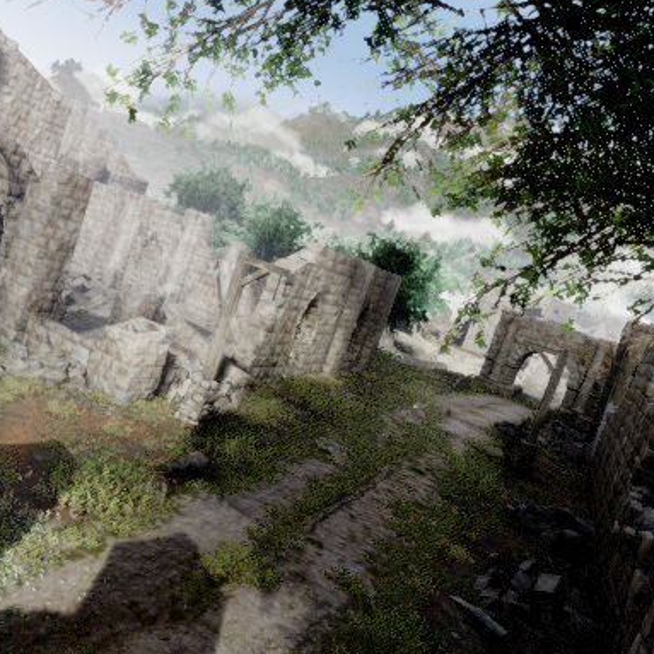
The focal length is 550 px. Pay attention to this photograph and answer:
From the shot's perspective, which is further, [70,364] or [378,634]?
[70,364]

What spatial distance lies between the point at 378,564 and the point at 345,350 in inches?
692

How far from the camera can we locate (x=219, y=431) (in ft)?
47.6

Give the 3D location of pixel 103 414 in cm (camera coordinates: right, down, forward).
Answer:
(-548, 213, 1272)

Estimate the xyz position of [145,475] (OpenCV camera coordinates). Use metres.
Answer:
(-3.68, 2.99, 10.70)

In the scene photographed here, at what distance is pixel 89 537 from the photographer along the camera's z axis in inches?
309

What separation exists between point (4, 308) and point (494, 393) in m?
35.4

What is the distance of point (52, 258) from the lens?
15571 mm

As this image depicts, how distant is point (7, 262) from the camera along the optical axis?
51.0 ft

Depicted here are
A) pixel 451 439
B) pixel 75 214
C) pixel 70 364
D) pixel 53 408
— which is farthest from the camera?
pixel 451 439

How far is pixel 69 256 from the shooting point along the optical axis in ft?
52.9

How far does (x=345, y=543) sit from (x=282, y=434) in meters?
5.68

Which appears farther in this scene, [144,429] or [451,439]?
[451,439]

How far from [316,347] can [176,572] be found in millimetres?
17602

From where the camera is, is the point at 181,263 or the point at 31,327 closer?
the point at 31,327

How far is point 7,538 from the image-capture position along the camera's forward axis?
7361 mm

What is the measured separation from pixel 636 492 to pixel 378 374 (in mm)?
19315

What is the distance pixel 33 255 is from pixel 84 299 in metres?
9.75

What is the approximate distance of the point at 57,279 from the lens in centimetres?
1600

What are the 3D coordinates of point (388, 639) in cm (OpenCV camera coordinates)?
(80, 447, 830)

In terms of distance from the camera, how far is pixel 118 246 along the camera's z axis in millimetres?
31788

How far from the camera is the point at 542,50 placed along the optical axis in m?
3.09

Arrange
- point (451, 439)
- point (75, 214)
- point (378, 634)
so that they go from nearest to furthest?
1. point (378, 634)
2. point (75, 214)
3. point (451, 439)
